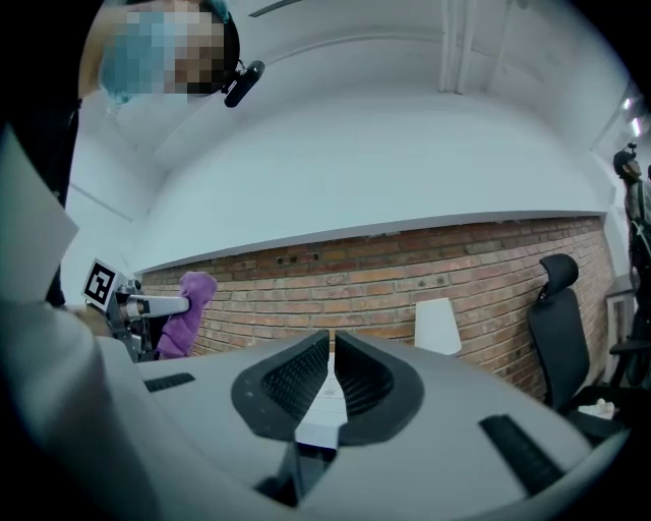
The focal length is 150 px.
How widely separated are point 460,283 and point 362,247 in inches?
18.09

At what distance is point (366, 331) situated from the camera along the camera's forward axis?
57.4 cm

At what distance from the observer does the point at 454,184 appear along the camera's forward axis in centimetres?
52.4

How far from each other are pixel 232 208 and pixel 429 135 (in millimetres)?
1195

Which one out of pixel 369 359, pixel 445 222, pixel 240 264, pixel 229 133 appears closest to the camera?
pixel 369 359

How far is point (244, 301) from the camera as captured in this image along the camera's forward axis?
74.7 cm

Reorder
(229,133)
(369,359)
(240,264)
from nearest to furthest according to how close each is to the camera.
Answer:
(369,359) → (240,264) → (229,133)

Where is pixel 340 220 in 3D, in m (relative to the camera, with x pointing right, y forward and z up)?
(0.040, 0.594, 0.142)

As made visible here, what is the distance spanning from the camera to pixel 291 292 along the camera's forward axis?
27.58 inches

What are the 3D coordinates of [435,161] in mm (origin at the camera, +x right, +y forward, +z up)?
(503, 578, 453)

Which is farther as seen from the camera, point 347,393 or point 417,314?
point 417,314

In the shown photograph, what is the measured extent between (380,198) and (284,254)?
20.81 inches

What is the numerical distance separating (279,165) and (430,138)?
34.16 inches

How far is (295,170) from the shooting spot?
744 mm

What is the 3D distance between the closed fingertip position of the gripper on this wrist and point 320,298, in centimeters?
57.0

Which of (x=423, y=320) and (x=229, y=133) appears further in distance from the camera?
(x=229, y=133)

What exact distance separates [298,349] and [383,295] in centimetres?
58.7

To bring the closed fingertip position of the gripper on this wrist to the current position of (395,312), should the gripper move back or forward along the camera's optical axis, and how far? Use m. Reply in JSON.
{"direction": "forward", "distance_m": 0.464}

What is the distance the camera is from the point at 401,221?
1.783ft

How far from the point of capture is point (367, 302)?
610mm

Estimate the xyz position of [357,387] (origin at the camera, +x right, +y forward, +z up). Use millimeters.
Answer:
(16, 74, -77)

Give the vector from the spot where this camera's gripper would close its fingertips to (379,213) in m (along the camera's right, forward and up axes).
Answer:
(0.198, 0.457, 0.219)

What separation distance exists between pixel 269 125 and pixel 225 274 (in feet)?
4.096

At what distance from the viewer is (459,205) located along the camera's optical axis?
0.495 m

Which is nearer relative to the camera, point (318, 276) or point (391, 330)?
point (391, 330)

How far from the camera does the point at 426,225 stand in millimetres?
576

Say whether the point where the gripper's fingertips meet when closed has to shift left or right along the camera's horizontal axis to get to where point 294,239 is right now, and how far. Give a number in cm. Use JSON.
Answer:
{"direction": "left", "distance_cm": 14.7}
